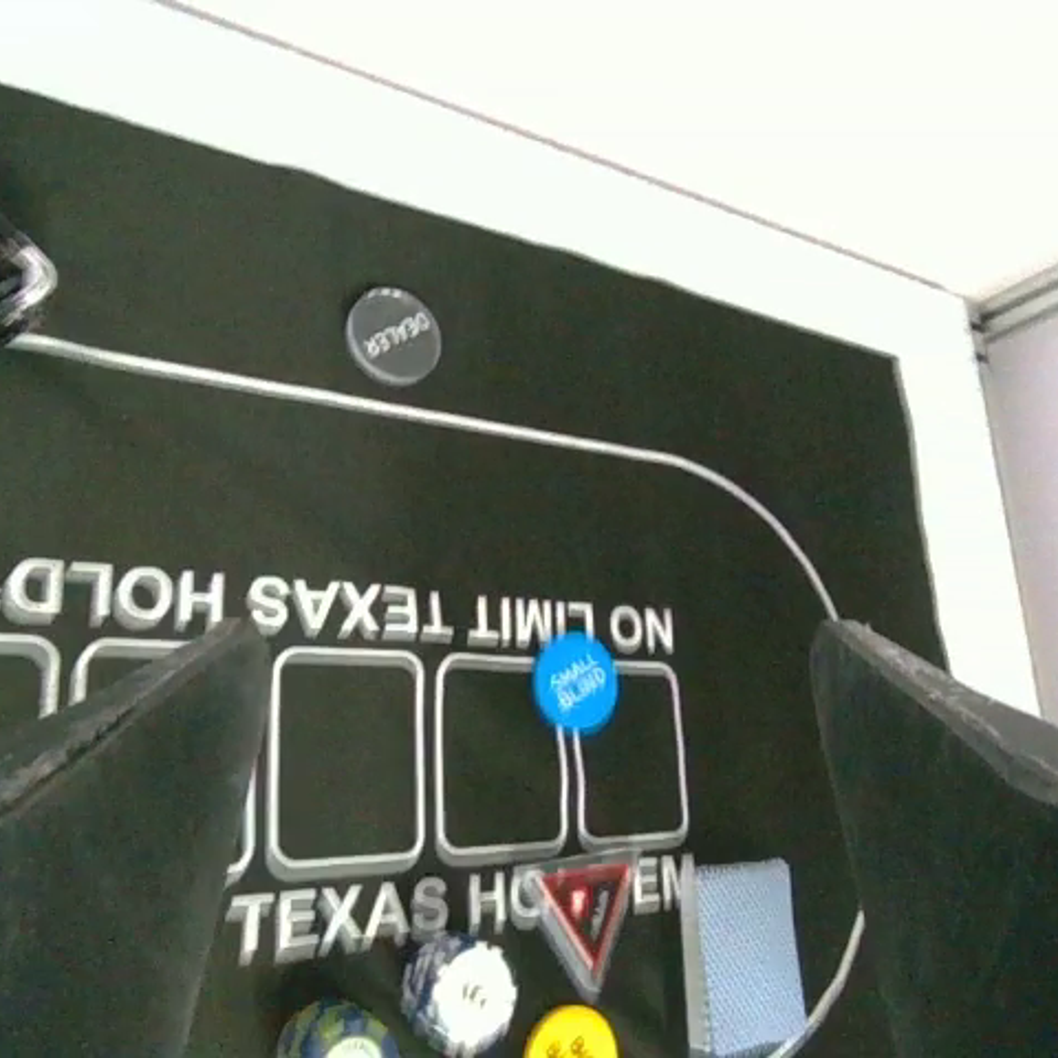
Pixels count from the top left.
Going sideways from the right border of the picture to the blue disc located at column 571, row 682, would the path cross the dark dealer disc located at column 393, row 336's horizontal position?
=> no
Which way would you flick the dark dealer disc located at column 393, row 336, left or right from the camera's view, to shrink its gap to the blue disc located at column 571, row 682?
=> right
